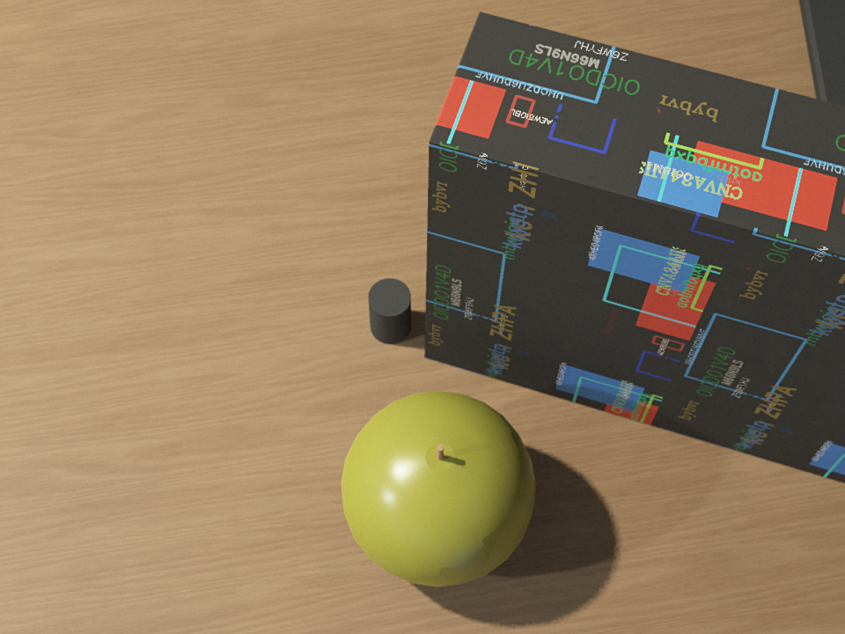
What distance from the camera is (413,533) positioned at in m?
0.468

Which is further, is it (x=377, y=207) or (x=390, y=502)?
(x=377, y=207)

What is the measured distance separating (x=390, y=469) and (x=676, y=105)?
0.169m

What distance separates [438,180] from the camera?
0.433 meters

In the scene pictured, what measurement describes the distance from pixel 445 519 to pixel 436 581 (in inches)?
1.26

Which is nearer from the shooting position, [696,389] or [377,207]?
[696,389]

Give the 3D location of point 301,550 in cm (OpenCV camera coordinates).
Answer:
(-5.1, 9.8, 52.8)

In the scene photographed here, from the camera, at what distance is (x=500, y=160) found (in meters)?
0.411

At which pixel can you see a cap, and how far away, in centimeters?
[390, 311], 54.6 centimeters

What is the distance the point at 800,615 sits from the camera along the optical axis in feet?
1.698

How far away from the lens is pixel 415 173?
2.010ft

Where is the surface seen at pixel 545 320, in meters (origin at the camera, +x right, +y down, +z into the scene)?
(0.049, 0.001, 0.498)

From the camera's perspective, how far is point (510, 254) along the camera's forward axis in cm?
46.2

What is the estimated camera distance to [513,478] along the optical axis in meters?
0.479

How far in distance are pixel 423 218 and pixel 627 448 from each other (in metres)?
0.147

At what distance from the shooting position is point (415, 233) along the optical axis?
1.959 ft

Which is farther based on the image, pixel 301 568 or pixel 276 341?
pixel 276 341

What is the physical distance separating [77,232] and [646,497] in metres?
0.291
